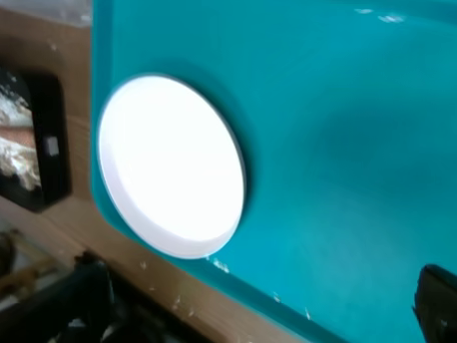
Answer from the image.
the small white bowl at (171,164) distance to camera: 334 mm
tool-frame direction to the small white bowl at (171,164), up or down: down
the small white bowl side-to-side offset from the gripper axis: 96 mm left
